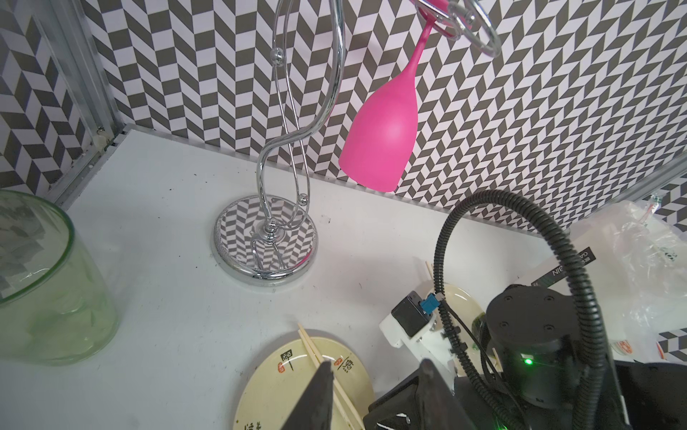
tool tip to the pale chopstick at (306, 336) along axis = 16.0 centimeters
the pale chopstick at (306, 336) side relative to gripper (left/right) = left
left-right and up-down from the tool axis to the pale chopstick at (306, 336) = left: 7.7 centimeters, down: 16.9 centimeters
